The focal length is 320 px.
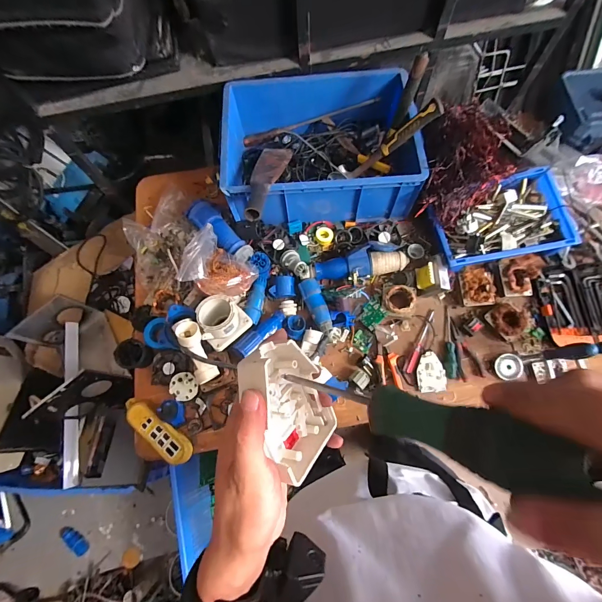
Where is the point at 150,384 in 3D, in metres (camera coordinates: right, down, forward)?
(-0.365, 0.202, 0.782)

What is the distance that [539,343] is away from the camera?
0.790 meters

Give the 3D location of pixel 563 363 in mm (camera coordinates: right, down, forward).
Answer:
(626, 150, 769)

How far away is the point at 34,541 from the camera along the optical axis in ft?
4.241

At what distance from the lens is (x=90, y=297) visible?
1169 mm

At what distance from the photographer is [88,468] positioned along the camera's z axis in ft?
3.337

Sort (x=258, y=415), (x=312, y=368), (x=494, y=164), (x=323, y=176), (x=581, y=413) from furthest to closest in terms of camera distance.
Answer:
1. (x=323, y=176)
2. (x=494, y=164)
3. (x=312, y=368)
4. (x=258, y=415)
5. (x=581, y=413)

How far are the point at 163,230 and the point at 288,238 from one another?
0.361 metres

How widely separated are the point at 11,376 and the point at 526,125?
71.15 inches

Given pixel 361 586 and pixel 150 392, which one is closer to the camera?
pixel 361 586

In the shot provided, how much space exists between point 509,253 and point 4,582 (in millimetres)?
2069

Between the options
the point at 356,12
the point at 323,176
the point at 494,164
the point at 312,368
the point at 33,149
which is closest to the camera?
the point at 312,368

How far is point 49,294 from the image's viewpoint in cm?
117.7

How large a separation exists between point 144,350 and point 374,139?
34.66 inches

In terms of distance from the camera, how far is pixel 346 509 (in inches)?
16.38

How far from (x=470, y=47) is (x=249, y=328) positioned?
4.306 ft

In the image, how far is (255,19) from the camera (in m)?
0.787

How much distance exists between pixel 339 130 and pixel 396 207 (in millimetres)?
305

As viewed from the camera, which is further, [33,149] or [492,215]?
[33,149]

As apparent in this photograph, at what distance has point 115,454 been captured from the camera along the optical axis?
1.007 m

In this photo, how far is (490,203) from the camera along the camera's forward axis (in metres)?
0.822

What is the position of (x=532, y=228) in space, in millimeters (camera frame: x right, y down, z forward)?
(578, -182, 805)
